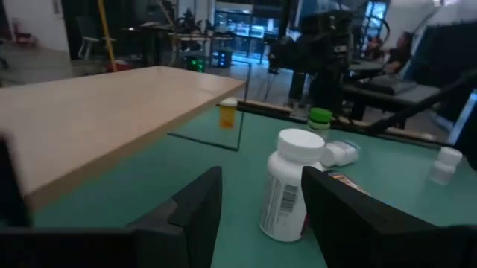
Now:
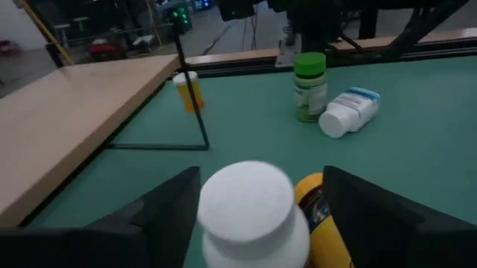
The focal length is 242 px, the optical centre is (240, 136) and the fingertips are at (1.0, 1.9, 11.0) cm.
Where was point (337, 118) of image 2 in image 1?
[332, 152]
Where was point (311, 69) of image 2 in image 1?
[322, 117]
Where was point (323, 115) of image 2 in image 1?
[324, 148]
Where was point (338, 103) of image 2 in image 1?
[334, 145]
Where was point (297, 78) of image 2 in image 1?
[310, 122]
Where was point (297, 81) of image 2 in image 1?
[310, 124]
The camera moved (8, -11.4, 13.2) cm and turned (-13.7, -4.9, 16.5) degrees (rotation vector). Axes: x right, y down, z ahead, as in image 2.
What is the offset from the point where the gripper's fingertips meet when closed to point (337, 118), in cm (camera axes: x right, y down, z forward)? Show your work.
Same point in image 1: (332, 152)
Lens distortion: small
Without the rotation = (332, 152) rotated by (13.7, 4.9, -16.5) degrees = (351, 62)
Parallax in y = 62 - 118 = -56 px
Pixels from centre = 62 - 136 = -74 px
Depth = (focal length * move down - pixels from centre * move ahead) / parallax = (242 * (-11.4) - (-74) * 13.2) / (-56) = (-2758.8 - (-976.8)) / (-56) = -1782 / (-56) = 31.8 cm
Right of the camera ~ 12.9 cm
Down from the camera ~ -2.3 cm
Offset = (right, down, depth) - fingertips = (12.9, -2.3, 31.8) - (1.0, 1.9, 11.0) = (11.9, -4.2, 20.8) cm
If I closed now, would that point be between the fingertips? no
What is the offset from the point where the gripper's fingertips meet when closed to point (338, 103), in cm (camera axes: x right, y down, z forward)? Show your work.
Same point in image 1: (334, 145)
Lens distortion: small
Without the rotation = (334, 145) rotated by (13.7, 4.9, -16.5) degrees = (352, 54)
Parallax in y = 54 - 103 = -49 px
Pixels from centre = 54 - 136 = -82 px
Depth = (focal length * move down - pixels from centre * move ahead) / parallax = (242 * (-11.4) - (-82) * 13.2) / (-49) = (-2758.8 - (-1082.4)) / (-49) = -1676.4 / (-49) = 34.2 cm
Right of the camera = (x - centre x) * depth / focal length = (338 - 240) * 34.2 / 242 = 13.8 cm
Down from the camera = (y - centre y) * depth / focal length = (103 - 136) * 34.2 / 242 = -4.7 cm
Offset = (right, down, depth) - fingertips = (13.8, -4.7, 34.2) - (1.0, 1.9, 11.0) = (12.8, -6.6, 23.2) cm
If I closed now, would that point be between the fingertips? no
